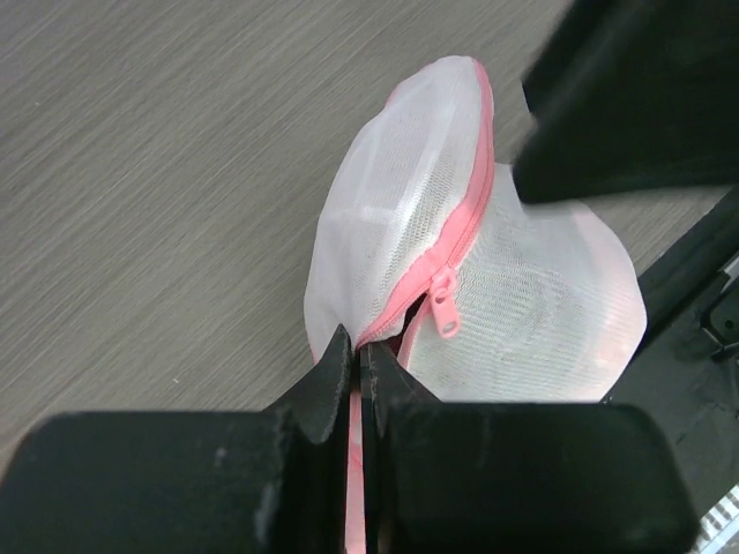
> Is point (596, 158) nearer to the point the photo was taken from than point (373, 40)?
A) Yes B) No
A
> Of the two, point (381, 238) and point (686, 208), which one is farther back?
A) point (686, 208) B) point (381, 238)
A
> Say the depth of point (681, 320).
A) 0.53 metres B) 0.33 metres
B
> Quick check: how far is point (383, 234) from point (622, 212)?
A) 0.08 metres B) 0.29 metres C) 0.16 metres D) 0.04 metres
B
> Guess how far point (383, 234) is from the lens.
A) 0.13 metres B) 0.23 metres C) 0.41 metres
A
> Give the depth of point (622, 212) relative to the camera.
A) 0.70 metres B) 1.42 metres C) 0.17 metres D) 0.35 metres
D
